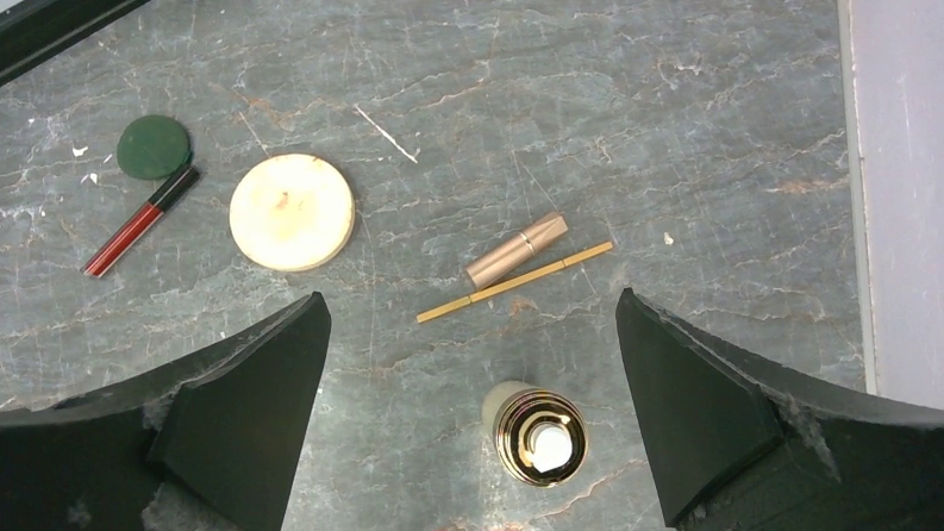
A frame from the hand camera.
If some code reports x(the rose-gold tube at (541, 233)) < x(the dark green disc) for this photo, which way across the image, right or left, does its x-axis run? left
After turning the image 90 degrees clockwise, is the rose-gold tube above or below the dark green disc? below
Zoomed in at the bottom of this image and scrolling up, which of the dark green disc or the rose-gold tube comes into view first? the rose-gold tube
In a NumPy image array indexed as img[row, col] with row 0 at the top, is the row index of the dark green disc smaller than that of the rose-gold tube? yes
